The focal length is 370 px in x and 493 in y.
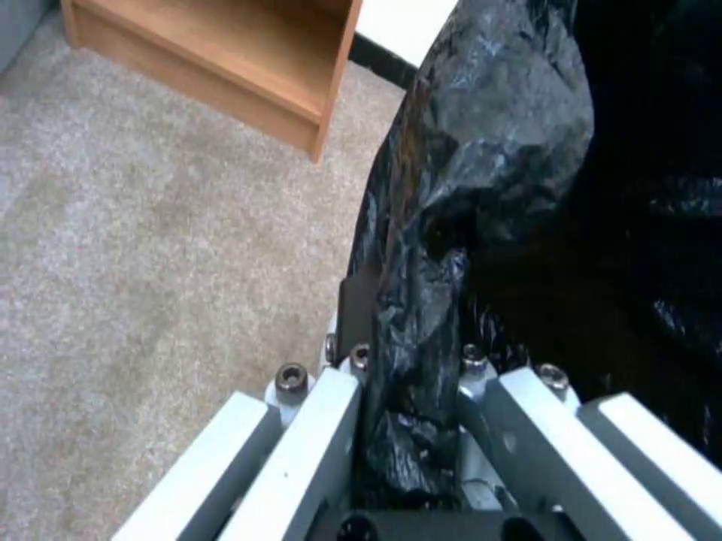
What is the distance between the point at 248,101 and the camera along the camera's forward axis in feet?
1.93

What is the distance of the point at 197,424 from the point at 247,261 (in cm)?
17.2

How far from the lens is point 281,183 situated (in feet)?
1.89

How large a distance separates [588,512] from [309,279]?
45.9cm

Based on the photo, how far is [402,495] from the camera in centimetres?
8.8

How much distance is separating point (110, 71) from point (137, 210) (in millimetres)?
215

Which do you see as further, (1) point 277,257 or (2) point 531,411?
(1) point 277,257

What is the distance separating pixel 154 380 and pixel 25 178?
9.67 inches

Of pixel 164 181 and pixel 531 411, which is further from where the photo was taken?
pixel 164 181

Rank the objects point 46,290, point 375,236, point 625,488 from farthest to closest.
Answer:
point 46,290
point 375,236
point 625,488

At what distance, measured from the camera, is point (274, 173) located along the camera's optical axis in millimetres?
580

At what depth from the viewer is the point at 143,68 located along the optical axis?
0.57 m

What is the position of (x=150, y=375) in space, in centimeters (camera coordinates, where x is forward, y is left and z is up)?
(37.3, 21.5, -8.0)

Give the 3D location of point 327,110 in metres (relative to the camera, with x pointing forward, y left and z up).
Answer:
(0.585, 0.055, 0.190)

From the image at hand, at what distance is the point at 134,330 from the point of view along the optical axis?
38.7 cm

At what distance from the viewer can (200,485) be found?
0.07 m

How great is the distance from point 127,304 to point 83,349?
52 millimetres

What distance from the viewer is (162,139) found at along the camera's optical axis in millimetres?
526

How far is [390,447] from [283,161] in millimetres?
555

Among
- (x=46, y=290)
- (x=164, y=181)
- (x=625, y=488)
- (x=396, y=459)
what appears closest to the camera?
(x=625, y=488)

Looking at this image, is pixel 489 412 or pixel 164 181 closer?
pixel 489 412

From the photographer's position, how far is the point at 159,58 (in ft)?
1.83

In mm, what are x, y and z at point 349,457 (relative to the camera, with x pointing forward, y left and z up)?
(90, 3, -34)
